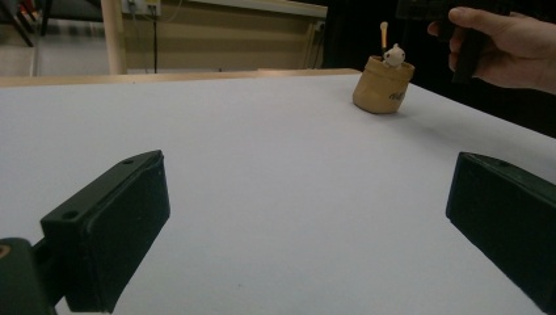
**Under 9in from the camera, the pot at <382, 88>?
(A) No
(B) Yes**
A

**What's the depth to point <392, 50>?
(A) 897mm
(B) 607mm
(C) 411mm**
C

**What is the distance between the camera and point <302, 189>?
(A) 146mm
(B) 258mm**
B

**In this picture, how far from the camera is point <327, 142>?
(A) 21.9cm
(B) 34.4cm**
B

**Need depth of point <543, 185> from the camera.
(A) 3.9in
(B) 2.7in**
B

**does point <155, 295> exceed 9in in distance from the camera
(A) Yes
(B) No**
B

